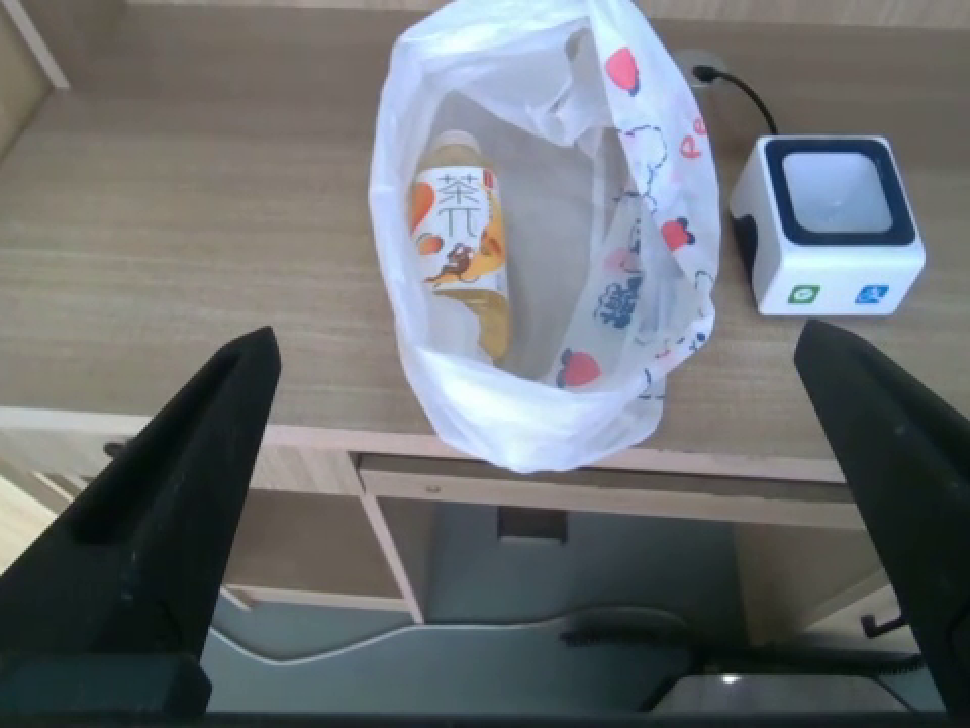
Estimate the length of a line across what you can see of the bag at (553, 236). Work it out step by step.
Actual size ≈ 20.9 cm
Opposite edges: (376, 236), (718, 236)
Apparent size = 718 − 376 = 342 px
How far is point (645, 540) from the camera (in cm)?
110.1
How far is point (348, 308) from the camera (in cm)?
46.5
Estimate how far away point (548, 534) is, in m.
1.110
